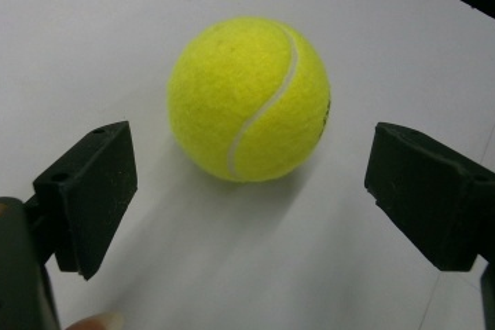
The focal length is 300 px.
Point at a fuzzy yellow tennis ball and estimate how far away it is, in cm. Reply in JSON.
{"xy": [249, 99], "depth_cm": 9.5}
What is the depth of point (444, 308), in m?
0.132
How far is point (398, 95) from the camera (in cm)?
19.4
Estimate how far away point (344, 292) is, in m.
0.128
